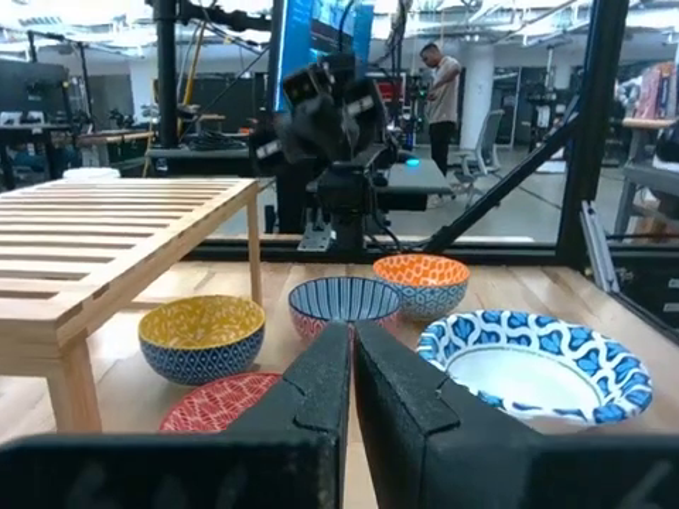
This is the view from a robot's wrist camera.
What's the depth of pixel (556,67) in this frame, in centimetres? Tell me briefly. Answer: Pixel (556,67) has a depth from the camera of 459.6 cm.
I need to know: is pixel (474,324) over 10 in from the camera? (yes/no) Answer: Yes.
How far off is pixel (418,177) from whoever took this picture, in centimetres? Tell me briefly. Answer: In camera coordinates, pixel (418,177) has a depth of 123.6 cm.
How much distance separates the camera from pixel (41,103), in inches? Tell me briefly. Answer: The estimated depth of pixel (41,103) from the camera is 139.6 in.
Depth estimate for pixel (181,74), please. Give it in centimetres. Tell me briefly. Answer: Pixel (181,74) appears at a camera distance of 121.1 cm.
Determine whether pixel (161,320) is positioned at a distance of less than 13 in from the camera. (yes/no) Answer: No.
